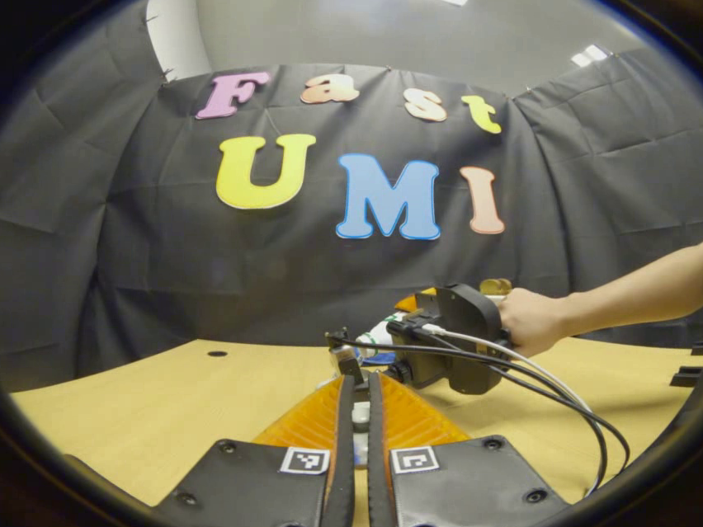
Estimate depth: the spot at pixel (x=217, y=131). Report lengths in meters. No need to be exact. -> That's 0.84 m.
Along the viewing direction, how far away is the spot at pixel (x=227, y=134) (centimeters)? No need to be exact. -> Depth: 85 cm.
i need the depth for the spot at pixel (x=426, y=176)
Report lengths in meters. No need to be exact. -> That's 0.89 m.
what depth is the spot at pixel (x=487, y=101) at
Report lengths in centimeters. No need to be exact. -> It's about 98 cm away.
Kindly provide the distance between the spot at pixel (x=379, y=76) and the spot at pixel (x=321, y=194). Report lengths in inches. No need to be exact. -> Around 32 in, point to point.
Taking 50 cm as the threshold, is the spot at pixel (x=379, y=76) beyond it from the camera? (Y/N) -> Y.
